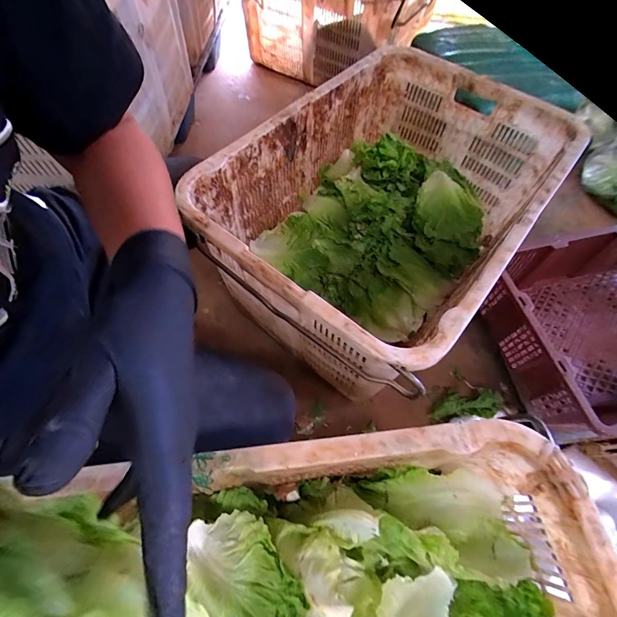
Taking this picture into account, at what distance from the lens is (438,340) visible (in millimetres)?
417

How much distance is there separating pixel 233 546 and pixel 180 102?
1097 millimetres

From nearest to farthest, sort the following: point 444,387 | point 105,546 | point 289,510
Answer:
1. point 105,546
2. point 289,510
3. point 444,387

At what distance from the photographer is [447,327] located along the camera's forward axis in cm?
43.4

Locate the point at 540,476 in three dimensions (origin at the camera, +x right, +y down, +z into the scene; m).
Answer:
(0.251, 0.182, 0.365)

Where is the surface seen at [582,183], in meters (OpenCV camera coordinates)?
(0.935, -0.427, 1.150)

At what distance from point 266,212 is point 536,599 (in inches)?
30.19

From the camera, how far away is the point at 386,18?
1172 millimetres

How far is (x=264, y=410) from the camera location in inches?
16.03

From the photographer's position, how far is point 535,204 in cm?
55.1

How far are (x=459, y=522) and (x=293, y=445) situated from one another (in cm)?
28.7

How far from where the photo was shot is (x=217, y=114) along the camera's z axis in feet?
4.762

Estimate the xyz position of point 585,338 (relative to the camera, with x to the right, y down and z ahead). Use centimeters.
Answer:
(60.3, 6.5, 73.6)

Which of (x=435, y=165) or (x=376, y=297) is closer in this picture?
(x=376, y=297)

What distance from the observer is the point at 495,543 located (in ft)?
1.401

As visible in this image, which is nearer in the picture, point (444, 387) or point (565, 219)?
point (444, 387)

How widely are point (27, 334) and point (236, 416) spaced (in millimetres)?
225

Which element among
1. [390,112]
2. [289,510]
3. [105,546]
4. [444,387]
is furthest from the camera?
[390,112]

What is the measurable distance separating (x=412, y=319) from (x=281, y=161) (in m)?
0.440

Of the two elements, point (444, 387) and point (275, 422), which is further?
point (444, 387)

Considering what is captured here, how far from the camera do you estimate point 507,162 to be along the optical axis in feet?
2.707

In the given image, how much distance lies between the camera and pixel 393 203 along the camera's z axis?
32.08 inches

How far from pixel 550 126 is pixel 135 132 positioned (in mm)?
803
